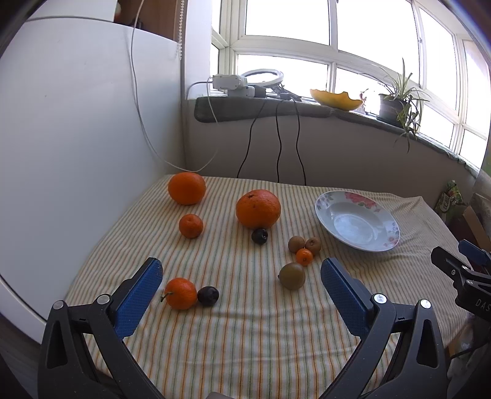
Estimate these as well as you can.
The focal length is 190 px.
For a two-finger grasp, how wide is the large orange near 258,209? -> Probably around 7.1 centimetres.
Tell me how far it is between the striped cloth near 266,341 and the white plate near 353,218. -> Approximately 27.9 centimetres.
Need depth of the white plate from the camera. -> I'd say 32.2 centimetres.
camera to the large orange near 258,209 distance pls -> I'd estimate 28.1 centimetres.
